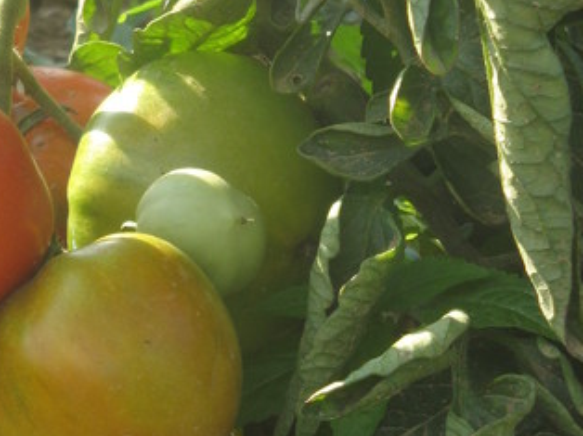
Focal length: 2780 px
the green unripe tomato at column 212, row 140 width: 6.4cm
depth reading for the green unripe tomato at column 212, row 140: 69.3cm
